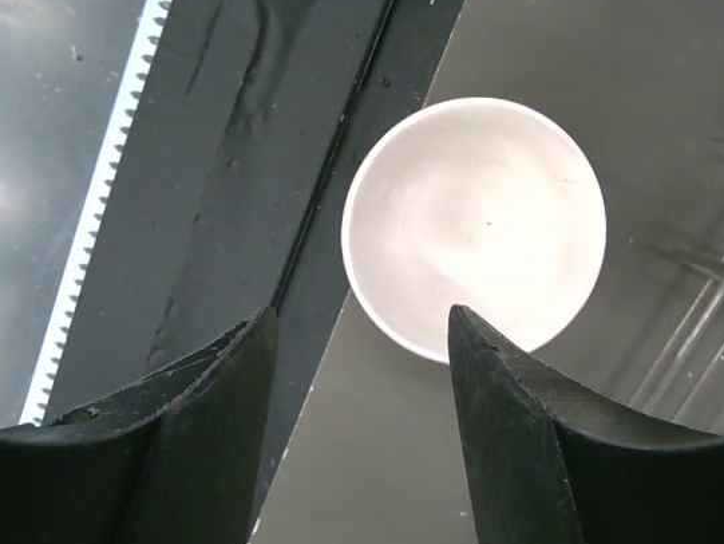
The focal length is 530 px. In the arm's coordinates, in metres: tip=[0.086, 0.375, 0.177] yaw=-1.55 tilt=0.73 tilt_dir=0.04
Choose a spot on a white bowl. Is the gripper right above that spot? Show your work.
White bowl: at (474, 205)
Spot straight below the gripper: (366, 275)
Offset right in the image ≈ 0.056 m
Offset up in the image ≈ 0.024 m
Image right, in the arm's axes = (cos(yaw), sin(yaw)) = (cos(-1.55), sin(-1.55)) = (0.021, -1.000)
Image up, in the arm's axes = (-sin(yaw), cos(yaw)) = (1.000, 0.021)
Move = offset right · image right + offset up · image up = 0.056 · (0.021, -1.000) + 0.024 · (1.000, 0.021) = (0.025, -0.055) m
Target = tip + move = (0.086, 0.375) + (0.025, -0.055) = (0.111, 0.320) m
Distance to move = √(0.025² + (-0.055)²) = 0.060 m
Lined up (within 0.02 m)? 0.060 ≥ 0.02, so no
